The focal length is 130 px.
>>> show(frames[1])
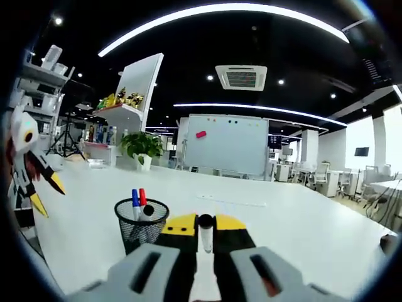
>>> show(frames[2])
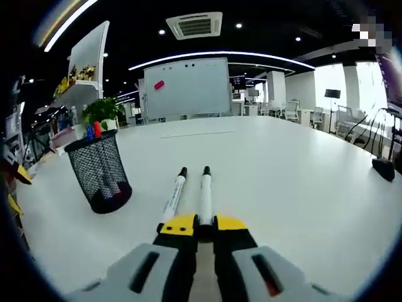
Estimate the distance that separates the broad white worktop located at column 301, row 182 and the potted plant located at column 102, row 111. 1.022 m
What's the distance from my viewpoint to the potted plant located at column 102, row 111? 0.645 m
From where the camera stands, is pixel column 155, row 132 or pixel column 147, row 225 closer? pixel column 147, row 225
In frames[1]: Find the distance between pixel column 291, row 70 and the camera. 1.994 m
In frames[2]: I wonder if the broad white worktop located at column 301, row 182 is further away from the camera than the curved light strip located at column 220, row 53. no
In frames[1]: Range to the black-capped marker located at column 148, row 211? 0.137 m
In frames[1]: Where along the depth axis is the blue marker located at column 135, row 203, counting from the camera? 0.187 m
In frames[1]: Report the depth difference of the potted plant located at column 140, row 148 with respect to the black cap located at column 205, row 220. 0.768 m
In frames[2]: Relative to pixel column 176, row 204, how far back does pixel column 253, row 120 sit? 0.625 m
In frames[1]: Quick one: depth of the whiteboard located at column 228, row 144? 1.370 m
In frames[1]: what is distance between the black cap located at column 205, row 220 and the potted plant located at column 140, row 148 0.912 m
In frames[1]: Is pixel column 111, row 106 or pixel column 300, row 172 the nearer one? pixel column 111, row 106
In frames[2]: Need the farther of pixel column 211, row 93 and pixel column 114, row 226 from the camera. pixel column 211, row 93
